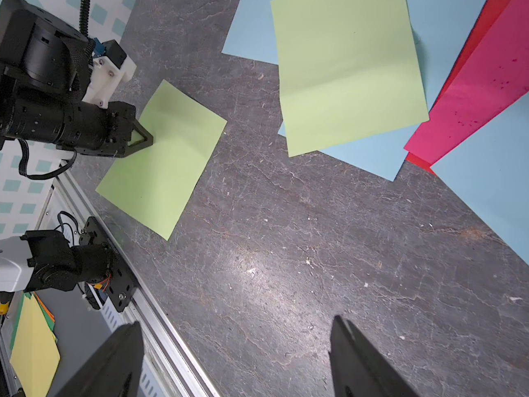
With 100 centimetres more along my pointing direction, would I still be short of the held green sheet at pixel x=162, y=160?
A. Yes B. No
B
With 48 centimetres more along my pointing direction, would I still be short of the magenta sheet at pixel x=525, y=59?
A. Yes B. No
B
How far left/right must the TCP travel to sit in line with the magenta sheet at pixel x=525, y=59?
A. left: 25.4 centimetres B. right: 25.4 centimetres
B
how far left-right is the held green sheet at pixel x=162, y=160 relative to the hand
A. left: 12.4 centimetres B. right: 12.4 centimetres
A
